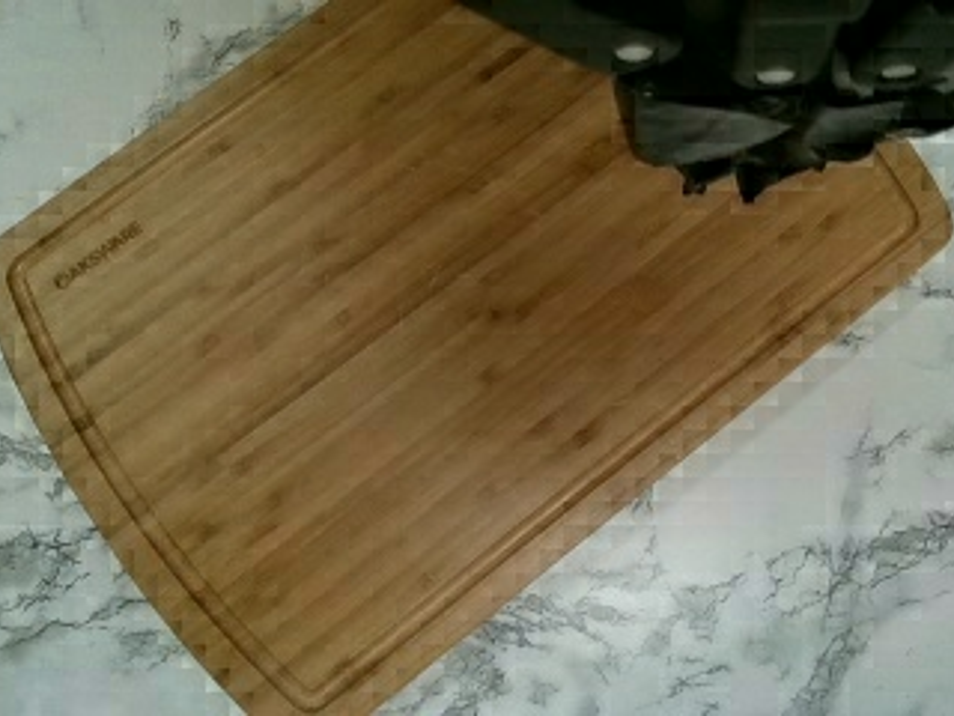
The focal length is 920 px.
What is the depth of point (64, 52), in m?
0.49
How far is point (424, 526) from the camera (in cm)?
42.6
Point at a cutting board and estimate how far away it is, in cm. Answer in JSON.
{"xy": [439, 344], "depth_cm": 44.1}
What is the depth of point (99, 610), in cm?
42.8
